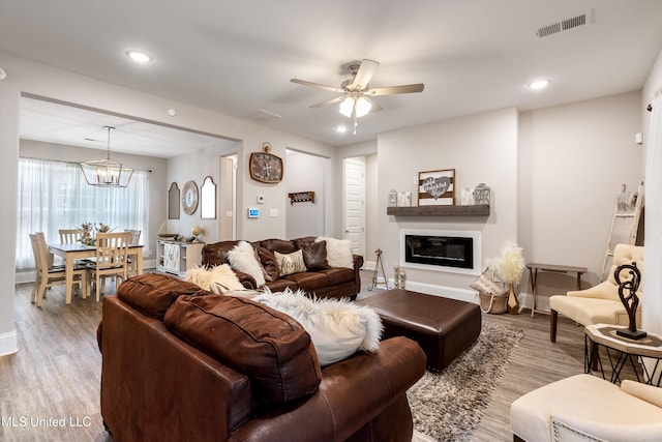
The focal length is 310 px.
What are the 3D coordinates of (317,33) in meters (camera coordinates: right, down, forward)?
(-0.11, -1.46, 2.45)

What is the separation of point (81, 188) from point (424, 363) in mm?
7442

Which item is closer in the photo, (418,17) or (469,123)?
(418,17)

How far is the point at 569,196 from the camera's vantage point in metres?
4.00

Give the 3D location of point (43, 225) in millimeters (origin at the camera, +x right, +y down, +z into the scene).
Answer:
(-5433, 78, 5922)

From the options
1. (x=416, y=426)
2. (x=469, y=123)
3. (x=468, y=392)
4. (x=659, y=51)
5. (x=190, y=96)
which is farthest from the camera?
(x=469, y=123)

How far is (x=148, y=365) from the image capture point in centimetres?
127

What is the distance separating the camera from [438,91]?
359cm

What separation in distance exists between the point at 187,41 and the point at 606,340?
3.63 m

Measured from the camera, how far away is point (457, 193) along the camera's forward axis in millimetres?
4609

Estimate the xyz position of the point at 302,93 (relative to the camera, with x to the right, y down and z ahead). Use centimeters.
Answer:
(-33, -148, 364)

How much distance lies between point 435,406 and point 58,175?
749cm

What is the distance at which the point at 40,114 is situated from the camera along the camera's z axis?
437 cm

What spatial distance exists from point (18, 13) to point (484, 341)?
4.66m

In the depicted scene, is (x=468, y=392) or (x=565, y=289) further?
(x=565, y=289)

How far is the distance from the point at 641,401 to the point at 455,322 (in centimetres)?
123

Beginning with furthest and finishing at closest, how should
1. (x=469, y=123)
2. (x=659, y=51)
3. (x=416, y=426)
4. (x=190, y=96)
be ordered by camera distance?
1. (x=469, y=123)
2. (x=190, y=96)
3. (x=659, y=51)
4. (x=416, y=426)

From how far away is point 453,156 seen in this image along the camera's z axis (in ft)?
15.2

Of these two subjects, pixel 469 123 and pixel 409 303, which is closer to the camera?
pixel 409 303

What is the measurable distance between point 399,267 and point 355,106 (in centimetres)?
297

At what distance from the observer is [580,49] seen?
2695 mm

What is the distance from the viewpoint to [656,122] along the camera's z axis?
6.97 ft

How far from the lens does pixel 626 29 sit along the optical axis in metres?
2.41
